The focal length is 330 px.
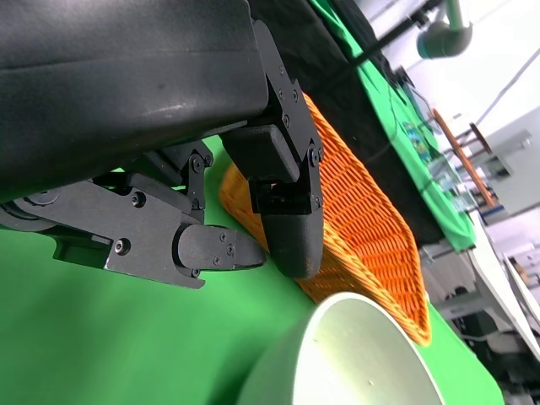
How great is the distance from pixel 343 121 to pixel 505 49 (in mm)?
1411

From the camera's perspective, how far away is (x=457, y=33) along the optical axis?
4.047 feet

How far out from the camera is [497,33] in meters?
1.642

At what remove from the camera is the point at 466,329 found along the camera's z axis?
170.5 cm

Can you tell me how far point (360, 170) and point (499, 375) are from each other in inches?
73.95

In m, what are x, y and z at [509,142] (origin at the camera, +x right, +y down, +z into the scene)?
(0.984, -0.256, 1.380)

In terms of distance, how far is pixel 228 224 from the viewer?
1.052 feet

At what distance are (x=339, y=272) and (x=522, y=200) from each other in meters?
1.254

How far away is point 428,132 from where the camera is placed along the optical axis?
1349 mm

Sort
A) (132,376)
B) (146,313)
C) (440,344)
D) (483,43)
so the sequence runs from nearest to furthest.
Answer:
(132,376)
(146,313)
(440,344)
(483,43)

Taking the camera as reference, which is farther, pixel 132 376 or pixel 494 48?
pixel 494 48

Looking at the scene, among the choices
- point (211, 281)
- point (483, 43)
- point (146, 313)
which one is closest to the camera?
point (146, 313)

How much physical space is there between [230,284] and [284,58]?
668 millimetres

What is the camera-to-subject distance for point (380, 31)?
1.655 meters

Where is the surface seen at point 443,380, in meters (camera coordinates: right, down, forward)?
(0.266, 0.282, 0.519)

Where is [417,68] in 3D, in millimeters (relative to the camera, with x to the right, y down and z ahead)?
(765, -725, 1776)

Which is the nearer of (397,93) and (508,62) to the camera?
(397,93)

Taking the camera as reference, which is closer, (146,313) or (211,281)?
(146,313)

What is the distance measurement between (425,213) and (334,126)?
0.379 metres

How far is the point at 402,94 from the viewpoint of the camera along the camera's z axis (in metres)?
1.324

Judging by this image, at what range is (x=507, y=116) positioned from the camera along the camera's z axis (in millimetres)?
1838

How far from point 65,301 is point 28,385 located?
4.2 centimetres

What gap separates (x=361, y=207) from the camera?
0.459m
